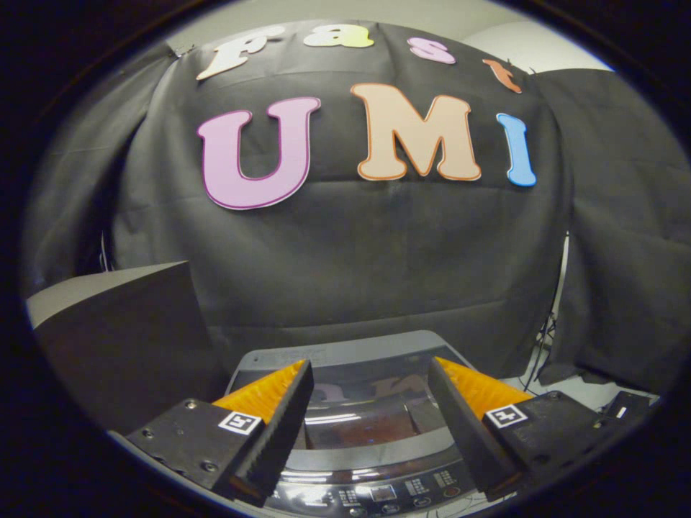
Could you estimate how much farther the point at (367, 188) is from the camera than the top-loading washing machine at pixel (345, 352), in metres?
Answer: 0.129 meters
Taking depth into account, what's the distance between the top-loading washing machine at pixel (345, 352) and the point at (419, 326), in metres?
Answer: 0.290 meters
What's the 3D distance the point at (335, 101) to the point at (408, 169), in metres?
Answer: 0.259 meters
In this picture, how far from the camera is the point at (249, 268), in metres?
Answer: 0.509 meters
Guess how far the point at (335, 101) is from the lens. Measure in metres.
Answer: 0.428 meters
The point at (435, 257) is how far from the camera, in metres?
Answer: 0.541 meters
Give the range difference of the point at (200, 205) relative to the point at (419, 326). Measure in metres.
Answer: -0.108 meters
